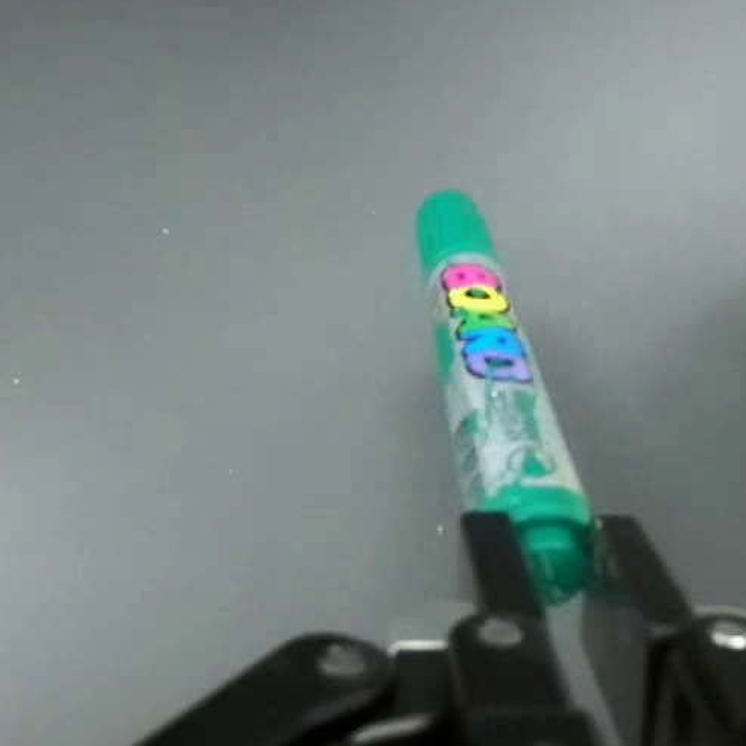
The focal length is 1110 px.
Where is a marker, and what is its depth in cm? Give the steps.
Position in the image: (509, 447)
Opposite edges: (448, 416), (541, 382)
Apparent size = √((541 - 448)² + (416 - 382)²) = 99 px
True size ≈ 1.7 cm
Distance = focal length × true size / apparent size = 1110 × 1.7 / 99 = 19.1 cm
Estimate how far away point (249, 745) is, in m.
0.106
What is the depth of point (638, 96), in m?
0.343
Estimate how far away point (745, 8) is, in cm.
33.9
